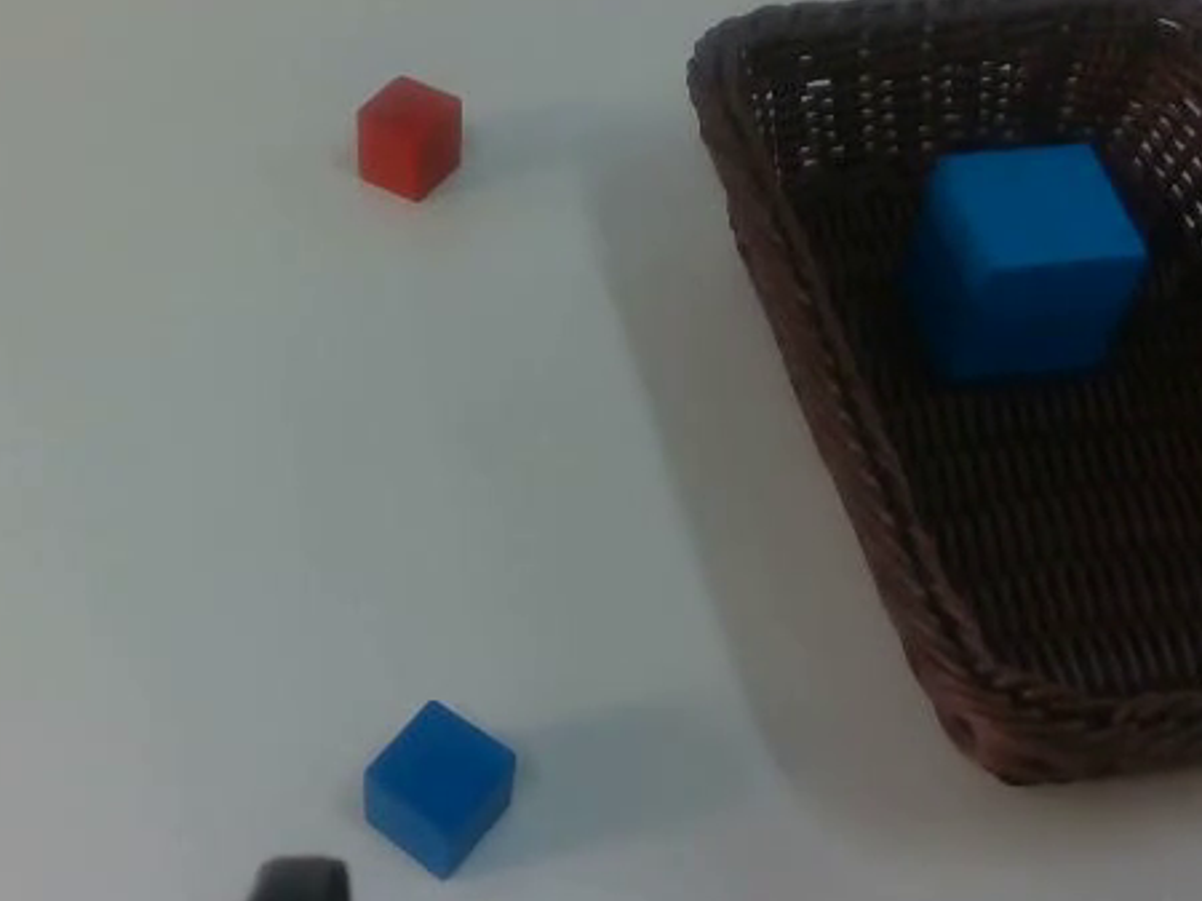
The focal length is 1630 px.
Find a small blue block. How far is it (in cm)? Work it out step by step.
Position in the image: (436, 787)
Opposite edges: (391, 843), (485, 730)
Size in pixels = √((485 − 391)² + (843 − 730)²) = 147 px
Real size ≈ 3.9 cm
Depth = focal length × real size ÷ size in pixels = 1630 × 3.9 ÷ 147 = 43.2 cm
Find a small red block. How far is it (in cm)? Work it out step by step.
Position in the image: (407, 135)
Opposite edges: (408, 76), (408, 199)
Size in pixels = 199 − 76 = 123 px
Real size ≈ 4.3 cm
Depth = focal length × real size ÷ size in pixels = 1630 × 4.3 ÷ 123 = 57.0 cm
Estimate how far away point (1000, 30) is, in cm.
56.0
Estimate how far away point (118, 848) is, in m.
0.43
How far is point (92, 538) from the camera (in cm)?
50.2
